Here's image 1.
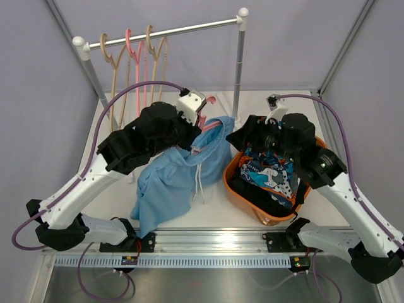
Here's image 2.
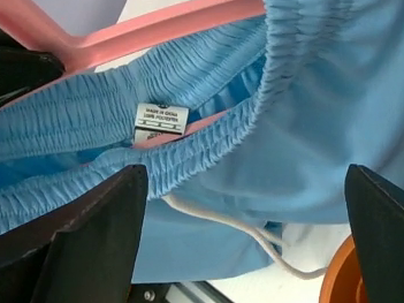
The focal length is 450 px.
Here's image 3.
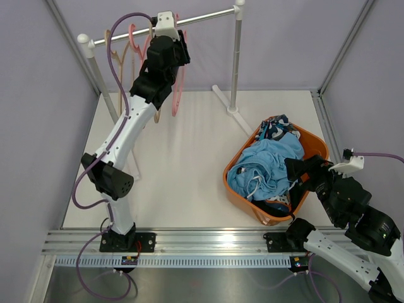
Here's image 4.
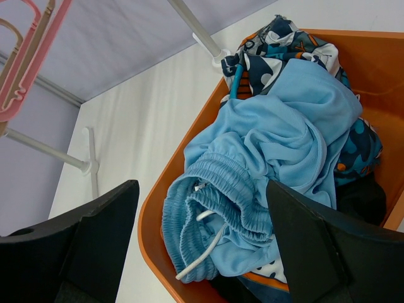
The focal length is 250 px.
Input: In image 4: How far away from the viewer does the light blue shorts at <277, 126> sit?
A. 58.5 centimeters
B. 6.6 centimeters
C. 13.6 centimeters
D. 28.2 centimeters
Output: D.
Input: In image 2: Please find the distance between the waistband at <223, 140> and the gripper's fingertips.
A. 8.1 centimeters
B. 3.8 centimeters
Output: A.
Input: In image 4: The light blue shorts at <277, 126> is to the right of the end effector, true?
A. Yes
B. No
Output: A.
